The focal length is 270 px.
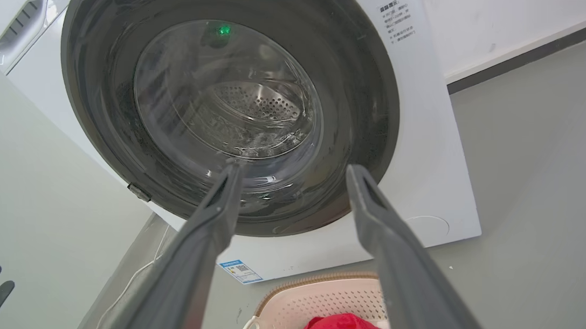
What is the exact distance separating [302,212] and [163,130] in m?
0.290

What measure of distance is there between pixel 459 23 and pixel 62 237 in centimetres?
167.7

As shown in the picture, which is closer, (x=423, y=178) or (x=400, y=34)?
(x=400, y=34)

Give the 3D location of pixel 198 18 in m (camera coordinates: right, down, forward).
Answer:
(-0.116, -0.179, 0.316)

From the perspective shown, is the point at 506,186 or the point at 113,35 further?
the point at 506,186

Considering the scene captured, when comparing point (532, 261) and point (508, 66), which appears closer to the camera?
point (532, 261)

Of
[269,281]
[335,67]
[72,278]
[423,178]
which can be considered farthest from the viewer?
[72,278]

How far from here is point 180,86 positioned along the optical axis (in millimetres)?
441

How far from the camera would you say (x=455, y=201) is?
0.478 metres

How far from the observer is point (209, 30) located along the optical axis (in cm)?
34.4

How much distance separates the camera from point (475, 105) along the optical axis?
0.842 metres

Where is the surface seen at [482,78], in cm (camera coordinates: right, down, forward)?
(65.2, -29.6, 90.1)

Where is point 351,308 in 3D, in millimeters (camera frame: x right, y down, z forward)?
(115, 286, 533)

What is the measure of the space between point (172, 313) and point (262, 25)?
319mm

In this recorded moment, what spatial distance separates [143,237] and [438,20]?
1556mm

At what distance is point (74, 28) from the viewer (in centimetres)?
34.0

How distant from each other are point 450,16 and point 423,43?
25.34 inches

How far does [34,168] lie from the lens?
102.5cm

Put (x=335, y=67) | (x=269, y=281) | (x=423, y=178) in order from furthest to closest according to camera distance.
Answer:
(x=269, y=281), (x=423, y=178), (x=335, y=67)

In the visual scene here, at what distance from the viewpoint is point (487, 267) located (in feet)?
1.667

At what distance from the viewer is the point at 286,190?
19.23 inches

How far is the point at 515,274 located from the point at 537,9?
786 millimetres

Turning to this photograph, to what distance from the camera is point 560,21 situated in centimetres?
76.0
